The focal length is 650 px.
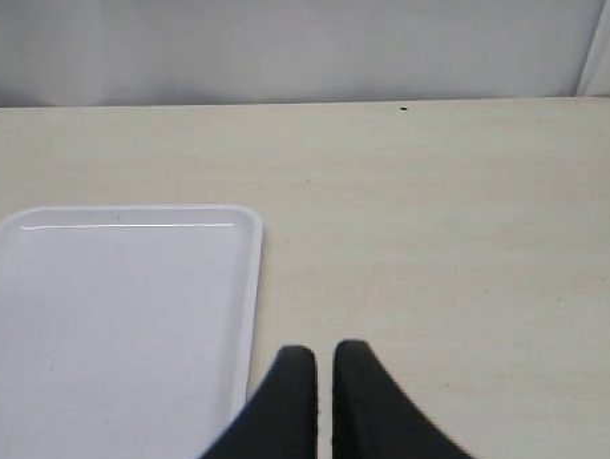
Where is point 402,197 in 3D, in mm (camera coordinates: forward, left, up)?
(540, -80, 26)

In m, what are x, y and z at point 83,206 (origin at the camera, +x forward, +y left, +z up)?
(0.504, 0.171, 0.017)

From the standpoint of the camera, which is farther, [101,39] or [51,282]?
[101,39]

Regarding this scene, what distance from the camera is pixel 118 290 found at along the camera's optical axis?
0.440 meters

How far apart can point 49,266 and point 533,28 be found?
50.0cm

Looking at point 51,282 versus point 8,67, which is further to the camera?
point 8,67

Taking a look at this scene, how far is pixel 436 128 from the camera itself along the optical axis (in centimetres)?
64.6

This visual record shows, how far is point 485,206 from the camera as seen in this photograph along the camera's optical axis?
525 mm

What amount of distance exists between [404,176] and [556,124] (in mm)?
189

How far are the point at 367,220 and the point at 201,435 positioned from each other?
0.229 metres

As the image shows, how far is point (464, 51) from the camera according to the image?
670mm

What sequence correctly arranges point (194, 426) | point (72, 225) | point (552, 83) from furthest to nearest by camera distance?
point (552, 83), point (72, 225), point (194, 426)

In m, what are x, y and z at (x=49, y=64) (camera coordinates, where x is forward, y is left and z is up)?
(0.682, 0.264, 0.170)

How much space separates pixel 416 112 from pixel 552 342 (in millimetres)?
340

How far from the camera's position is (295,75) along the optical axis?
68.8 cm

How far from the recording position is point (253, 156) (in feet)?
1.969

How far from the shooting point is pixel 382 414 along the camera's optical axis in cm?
8.7

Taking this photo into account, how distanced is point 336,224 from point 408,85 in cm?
25.4

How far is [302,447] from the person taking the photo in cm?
8.0

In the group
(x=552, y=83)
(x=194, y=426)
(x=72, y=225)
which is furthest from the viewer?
(x=552, y=83)

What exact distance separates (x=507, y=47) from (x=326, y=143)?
0.213 meters

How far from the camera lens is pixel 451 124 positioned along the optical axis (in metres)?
0.654

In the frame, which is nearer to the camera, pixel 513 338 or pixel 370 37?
pixel 513 338
